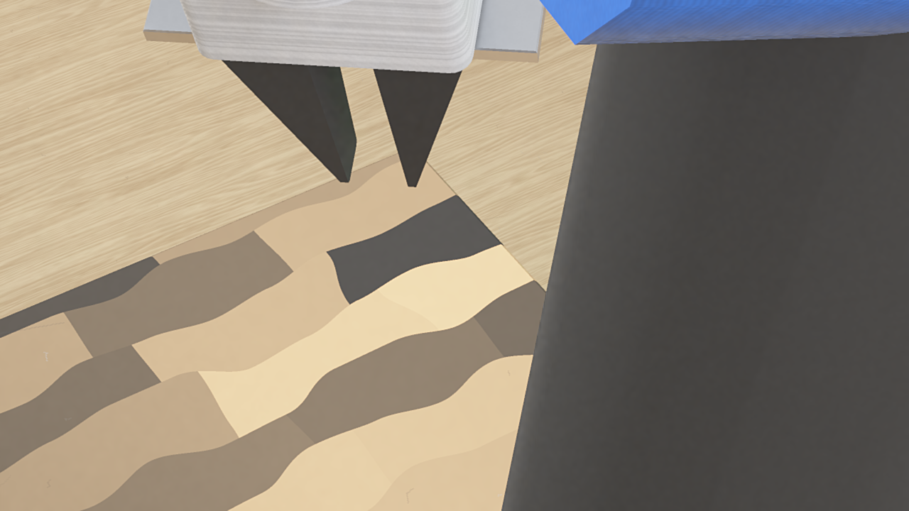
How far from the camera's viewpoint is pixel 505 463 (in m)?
0.76

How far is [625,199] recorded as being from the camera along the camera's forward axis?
0.829ft

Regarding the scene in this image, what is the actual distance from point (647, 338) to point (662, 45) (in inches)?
1.68

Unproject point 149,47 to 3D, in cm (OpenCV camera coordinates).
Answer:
(-30.1, -20.5, 202.9)

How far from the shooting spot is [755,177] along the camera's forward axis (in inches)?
9.05

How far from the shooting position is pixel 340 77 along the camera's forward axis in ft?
2.25

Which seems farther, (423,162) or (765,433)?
(423,162)

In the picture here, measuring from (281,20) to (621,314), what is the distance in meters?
0.36

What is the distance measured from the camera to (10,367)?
2.520ft

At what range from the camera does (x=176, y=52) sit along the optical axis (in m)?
2.03

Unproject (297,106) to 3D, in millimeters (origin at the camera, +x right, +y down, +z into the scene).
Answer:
(-51, -48, 664)

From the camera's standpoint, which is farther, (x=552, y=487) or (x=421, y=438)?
(x=421, y=438)

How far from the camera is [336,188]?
0.85 metres

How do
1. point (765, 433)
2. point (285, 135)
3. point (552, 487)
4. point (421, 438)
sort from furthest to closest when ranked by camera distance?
point (285, 135), point (421, 438), point (552, 487), point (765, 433)

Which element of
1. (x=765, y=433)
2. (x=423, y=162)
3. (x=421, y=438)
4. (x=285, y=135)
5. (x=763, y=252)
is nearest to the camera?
(x=763, y=252)

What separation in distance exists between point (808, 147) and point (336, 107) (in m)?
0.47

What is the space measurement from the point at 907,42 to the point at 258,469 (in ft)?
1.84

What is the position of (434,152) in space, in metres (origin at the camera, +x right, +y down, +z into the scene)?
(-0.019, -0.099, 1.968)

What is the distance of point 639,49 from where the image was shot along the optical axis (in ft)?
0.78

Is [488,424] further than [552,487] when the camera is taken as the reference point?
Yes

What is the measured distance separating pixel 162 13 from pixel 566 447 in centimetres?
38.1

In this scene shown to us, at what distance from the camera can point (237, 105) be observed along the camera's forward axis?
1985 millimetres

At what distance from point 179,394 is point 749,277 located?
54.7cm
